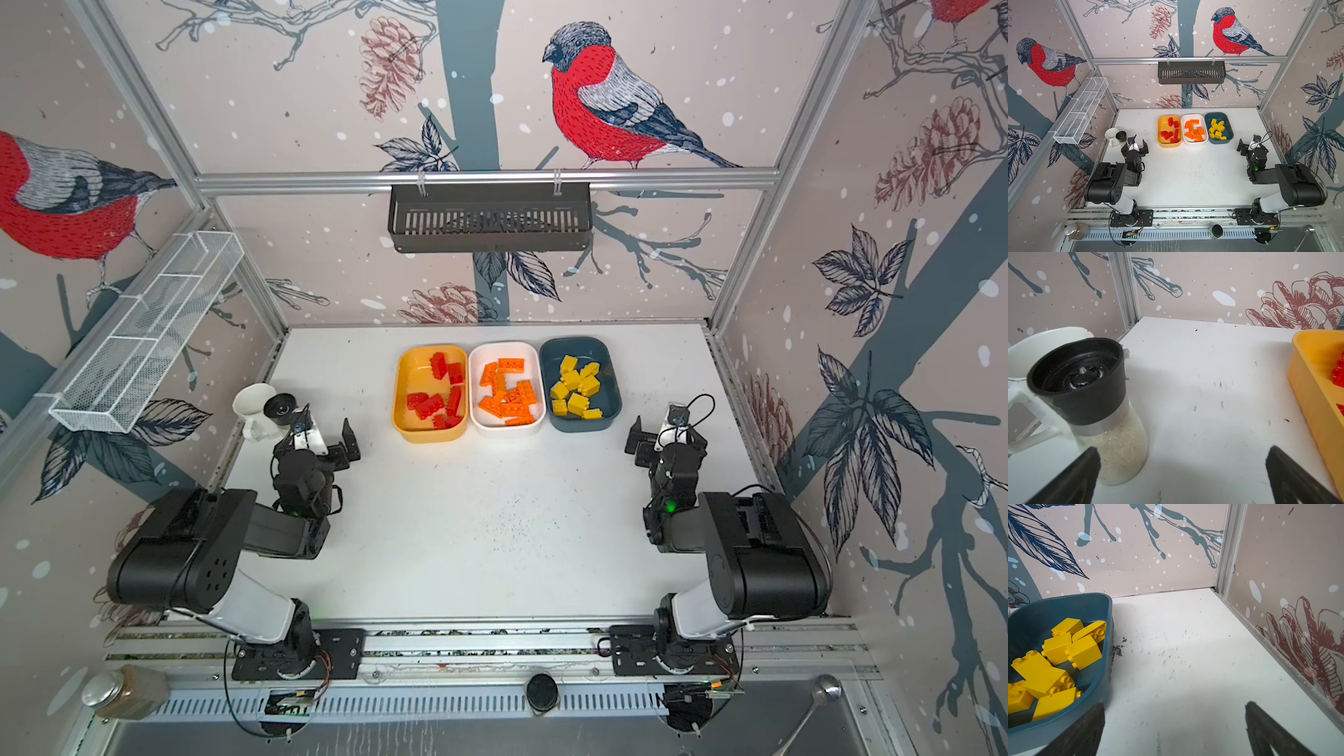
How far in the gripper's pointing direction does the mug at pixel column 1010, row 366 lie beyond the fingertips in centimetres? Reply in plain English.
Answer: 8.2 cm along the approach axis.
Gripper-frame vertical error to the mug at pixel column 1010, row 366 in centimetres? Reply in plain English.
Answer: Offset is 0.7 cm up.
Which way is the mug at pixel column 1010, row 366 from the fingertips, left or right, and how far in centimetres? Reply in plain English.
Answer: 16.3 cm left to line up with the mug at pixel column 1010, row 366.
